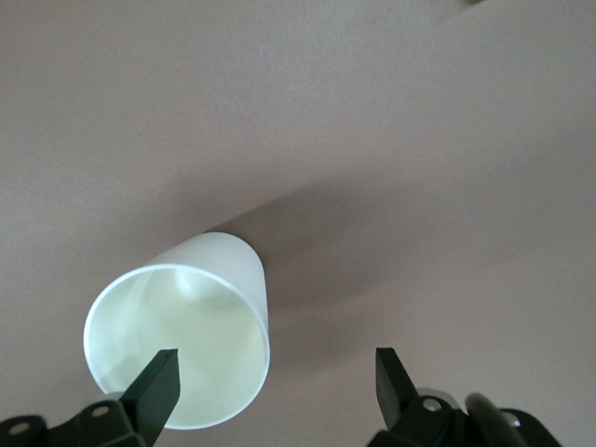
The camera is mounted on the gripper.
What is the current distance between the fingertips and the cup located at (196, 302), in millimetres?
80mm
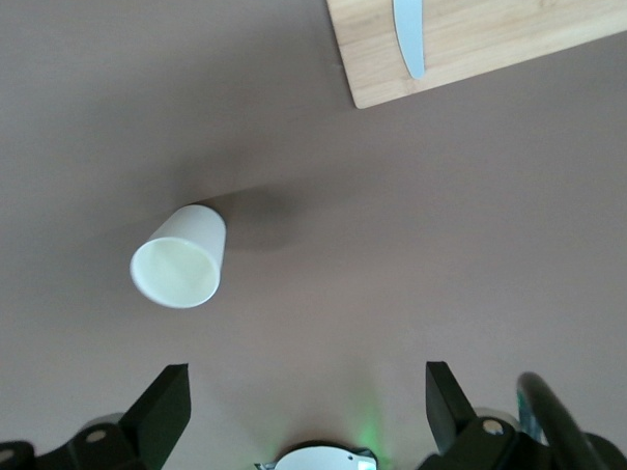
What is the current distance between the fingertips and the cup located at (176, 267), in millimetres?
278mm
